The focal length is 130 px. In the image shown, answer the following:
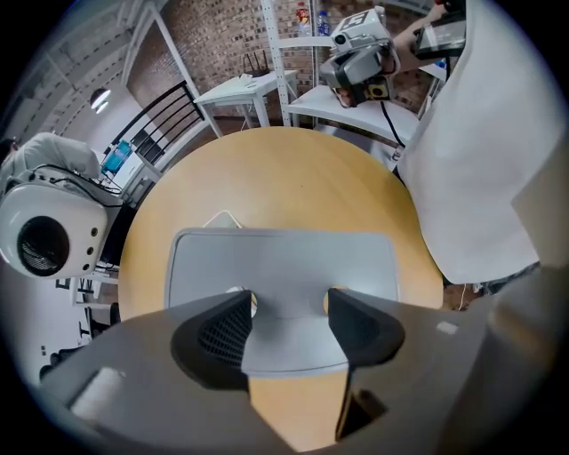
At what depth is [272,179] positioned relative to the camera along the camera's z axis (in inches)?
12.34

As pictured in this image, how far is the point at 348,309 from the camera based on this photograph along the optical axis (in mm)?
65

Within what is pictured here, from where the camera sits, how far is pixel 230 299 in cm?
6.8

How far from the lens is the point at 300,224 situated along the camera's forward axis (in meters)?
0.263

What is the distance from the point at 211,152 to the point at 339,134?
100.0 cm

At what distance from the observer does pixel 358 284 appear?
0.103 m

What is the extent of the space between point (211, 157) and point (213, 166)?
5.6 cm

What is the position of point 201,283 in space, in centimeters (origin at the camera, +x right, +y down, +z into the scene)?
(-7.3, 4.9, 9.7)

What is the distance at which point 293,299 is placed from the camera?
10.0 cm

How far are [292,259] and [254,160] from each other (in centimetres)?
33.1

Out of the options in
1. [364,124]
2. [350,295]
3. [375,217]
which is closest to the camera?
[350,295]

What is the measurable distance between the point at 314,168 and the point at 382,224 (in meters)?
0.206

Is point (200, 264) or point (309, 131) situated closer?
point (200, 264)

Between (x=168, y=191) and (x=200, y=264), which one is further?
(x=168, y=191)

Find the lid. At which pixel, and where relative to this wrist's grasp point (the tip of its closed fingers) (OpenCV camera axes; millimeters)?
(279, 258), offset (-14, -29, -8)

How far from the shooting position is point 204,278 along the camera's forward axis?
0.321 feet

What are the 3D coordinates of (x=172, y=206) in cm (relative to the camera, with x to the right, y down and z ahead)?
(-32.5, -5.7, 31.1)

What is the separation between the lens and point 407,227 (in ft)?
0.765
